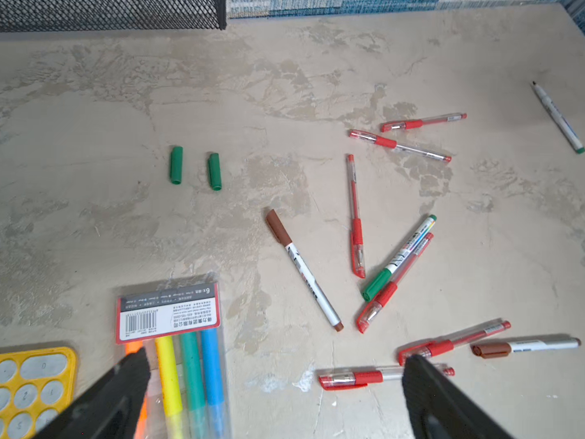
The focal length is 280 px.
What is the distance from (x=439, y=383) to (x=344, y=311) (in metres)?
0.231

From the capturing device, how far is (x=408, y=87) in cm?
43.0

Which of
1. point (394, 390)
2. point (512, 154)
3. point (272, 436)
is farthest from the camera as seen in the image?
point (512, 154)

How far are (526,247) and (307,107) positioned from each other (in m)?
0.337

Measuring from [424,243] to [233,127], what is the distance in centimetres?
27.3

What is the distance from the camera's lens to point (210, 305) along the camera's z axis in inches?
10.39

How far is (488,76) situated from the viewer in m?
0.473

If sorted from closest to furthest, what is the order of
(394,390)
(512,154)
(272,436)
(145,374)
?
1. (145,374)
2. (272,436)
3. (394,390)
4. (512,154)

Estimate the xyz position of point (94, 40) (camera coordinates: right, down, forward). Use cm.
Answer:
(-26.3, -22.3, 34.8)

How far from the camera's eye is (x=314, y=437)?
26.3 centimetres

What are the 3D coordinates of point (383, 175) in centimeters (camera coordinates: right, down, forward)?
(11.8, -5.5, 36.9)

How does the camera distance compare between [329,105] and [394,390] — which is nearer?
[394,390]

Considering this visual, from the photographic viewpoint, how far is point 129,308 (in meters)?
0.249

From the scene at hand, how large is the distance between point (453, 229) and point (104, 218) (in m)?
0.413

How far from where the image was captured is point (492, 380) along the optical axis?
0.315m

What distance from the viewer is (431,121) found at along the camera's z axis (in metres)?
0.412

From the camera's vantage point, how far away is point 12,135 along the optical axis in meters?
0.289

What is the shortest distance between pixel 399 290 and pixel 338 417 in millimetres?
139

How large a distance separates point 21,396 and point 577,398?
55.4 centimetres

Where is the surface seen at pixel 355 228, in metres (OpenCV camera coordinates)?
(0.074, 0.009, 0.332)

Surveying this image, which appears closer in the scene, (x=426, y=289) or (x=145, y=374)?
(x=145, y=374)

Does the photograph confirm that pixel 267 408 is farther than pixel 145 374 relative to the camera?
Yes

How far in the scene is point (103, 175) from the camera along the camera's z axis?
296 mm
